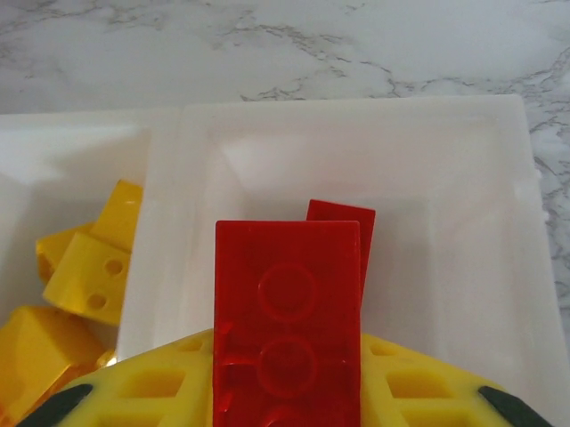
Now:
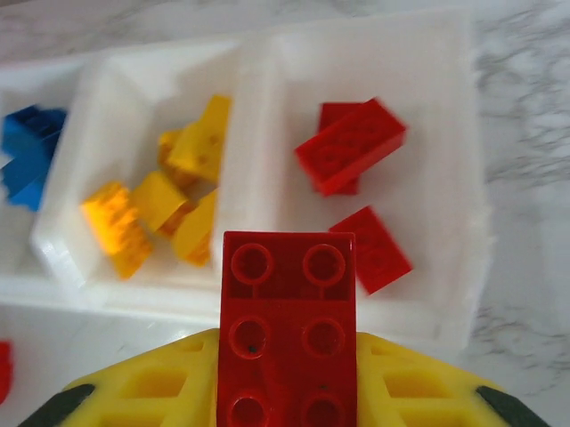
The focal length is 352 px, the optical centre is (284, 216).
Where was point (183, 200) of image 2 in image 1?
[71, 361]
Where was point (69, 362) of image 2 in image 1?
out of view
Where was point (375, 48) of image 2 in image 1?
[371, 144]
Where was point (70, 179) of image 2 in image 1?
out of view
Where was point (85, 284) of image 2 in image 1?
out of view
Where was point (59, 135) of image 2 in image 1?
out of view
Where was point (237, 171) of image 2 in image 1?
hidden
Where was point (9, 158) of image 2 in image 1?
out of view
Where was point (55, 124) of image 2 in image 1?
out of view
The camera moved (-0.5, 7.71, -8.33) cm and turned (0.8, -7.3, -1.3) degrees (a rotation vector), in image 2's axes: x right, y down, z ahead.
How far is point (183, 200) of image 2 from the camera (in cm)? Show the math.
Same point in image 1: (71, 361)
Lens distortion: small
With the camera's turn undone = (71, 361) rotated by (-0.8, 7.3, 1.3) degrees = (124, 353)
Disparity in y = 353 − 200 = 153 px
Pixels from centre = 353 − 216 = 137 px
Depth = (focal length × move down − pixels from centre × move ahead) ÷ disparity = (352 × 7.71 − 137 × (-8.33)) ÷ 153 = (2713.92 − (-1141.21)) ÷ 153 = 3855.13 ÷ 153 = 25.2 cm
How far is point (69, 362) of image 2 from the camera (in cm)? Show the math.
Same point in image 1: out of view, so can't triangulate
Depth ≈ 26.8 cm
